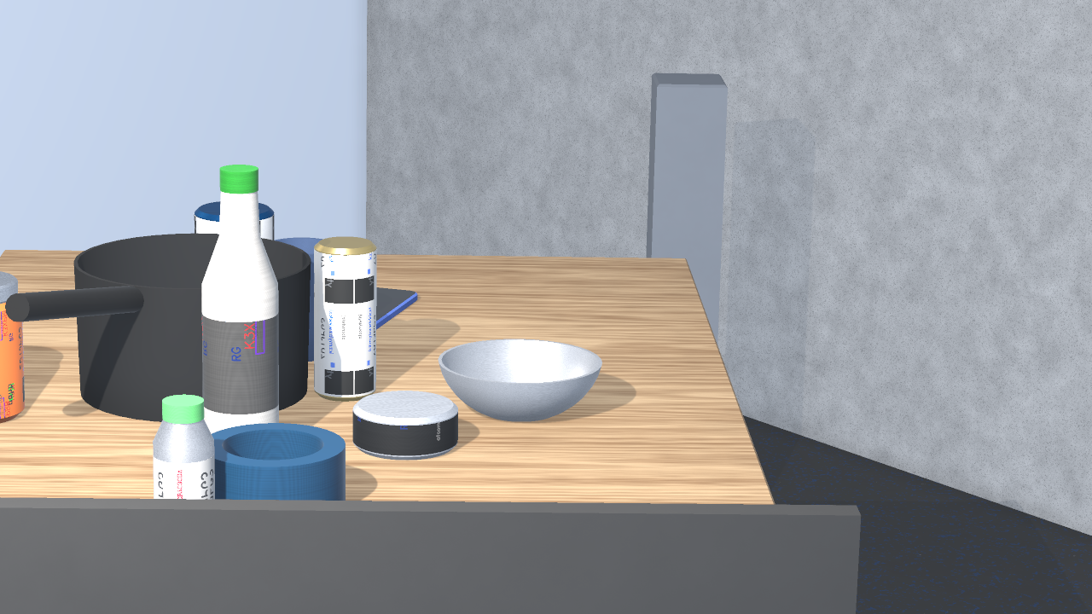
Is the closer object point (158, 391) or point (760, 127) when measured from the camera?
point (158, 391)

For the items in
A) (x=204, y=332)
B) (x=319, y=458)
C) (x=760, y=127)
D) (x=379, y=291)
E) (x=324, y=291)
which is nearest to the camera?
(x=319, y=458)

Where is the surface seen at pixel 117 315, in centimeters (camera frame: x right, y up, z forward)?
(-35.3, -0.7, 219.3)

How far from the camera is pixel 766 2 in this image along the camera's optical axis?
5.198 metres

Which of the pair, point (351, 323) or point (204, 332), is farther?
point (351, 323)

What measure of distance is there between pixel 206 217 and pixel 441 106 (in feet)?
11.876

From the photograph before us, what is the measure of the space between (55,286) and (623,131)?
304.2 cm

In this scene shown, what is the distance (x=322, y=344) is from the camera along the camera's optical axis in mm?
2262

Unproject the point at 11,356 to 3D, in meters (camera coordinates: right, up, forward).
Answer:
(-0.437, -0.041, 2.180)

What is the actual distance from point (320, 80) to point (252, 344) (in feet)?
13.625

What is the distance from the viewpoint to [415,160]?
20.235ft

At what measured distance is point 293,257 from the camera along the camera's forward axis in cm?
232.2

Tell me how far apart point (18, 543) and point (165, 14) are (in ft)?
14.150

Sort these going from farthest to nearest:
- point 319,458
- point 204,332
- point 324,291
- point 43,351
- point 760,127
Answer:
point 760,127 → point 43,351 → point 324,291 → point 204,332 → point 319,458

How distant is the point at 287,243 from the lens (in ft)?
7.911

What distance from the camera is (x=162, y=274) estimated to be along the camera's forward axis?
236.1 centimetres

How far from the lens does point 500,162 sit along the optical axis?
5923 mm

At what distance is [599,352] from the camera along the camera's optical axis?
244.0 centimetres

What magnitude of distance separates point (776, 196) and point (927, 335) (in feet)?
1.501

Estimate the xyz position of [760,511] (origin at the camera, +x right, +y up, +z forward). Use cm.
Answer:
(13.6, -13.0, 169.2)

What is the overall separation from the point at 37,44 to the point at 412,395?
3710 mm

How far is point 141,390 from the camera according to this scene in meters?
2.201

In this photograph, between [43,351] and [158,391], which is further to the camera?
[43,351]
